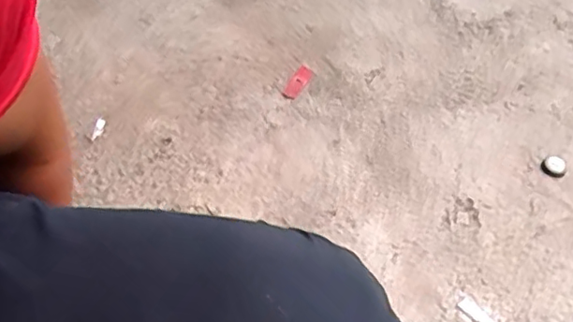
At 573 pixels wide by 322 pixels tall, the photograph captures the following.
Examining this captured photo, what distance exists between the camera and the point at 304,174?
3.549ft

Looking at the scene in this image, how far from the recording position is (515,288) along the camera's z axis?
0.968 m

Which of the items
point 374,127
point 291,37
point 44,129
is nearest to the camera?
point 44,129

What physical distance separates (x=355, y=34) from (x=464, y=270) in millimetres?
585

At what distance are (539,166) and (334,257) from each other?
865 mm

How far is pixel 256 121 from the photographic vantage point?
1.153 m

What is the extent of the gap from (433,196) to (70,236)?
0.779 m

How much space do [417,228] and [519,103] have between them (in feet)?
1.401

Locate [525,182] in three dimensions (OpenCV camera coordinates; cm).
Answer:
(44.2, 4.1, 110.8)

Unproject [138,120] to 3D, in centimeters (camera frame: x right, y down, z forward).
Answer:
(-27.9, -7.6, 112.7)

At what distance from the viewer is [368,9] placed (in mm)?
1398

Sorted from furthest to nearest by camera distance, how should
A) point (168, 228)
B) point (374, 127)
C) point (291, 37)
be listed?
point (291, 37)
point (374, 127)
point (168, 228)

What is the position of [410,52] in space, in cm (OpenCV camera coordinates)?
(26.4, -23.0, 127.6)

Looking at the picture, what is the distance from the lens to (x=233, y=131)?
113.6cm

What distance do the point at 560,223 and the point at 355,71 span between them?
1.579ft

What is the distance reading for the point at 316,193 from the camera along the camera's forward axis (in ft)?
3.464

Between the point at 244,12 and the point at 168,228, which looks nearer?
the point at 168,228

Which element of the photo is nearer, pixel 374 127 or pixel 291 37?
pixel 374 127

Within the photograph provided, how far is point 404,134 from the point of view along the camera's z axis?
1.161 meters

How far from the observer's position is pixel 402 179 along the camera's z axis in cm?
109.9

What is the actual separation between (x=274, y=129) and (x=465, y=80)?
1.412 ft

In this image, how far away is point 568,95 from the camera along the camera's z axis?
50.25 inches

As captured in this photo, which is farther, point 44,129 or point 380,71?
point 380,71
